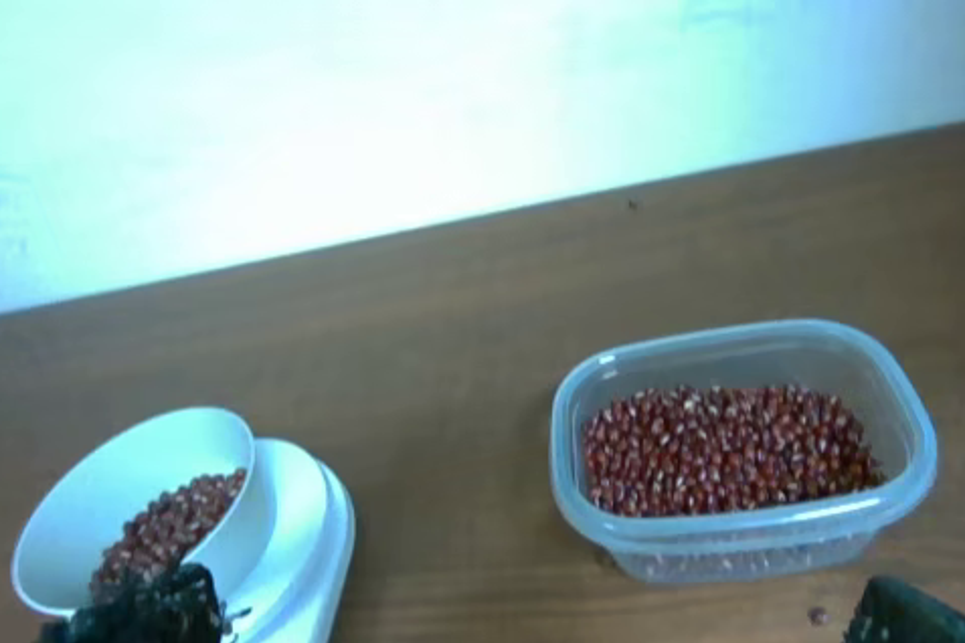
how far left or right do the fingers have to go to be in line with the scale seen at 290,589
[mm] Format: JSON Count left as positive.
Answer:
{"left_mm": 127}
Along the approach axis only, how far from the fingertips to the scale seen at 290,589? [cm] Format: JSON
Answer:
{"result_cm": 17.7}
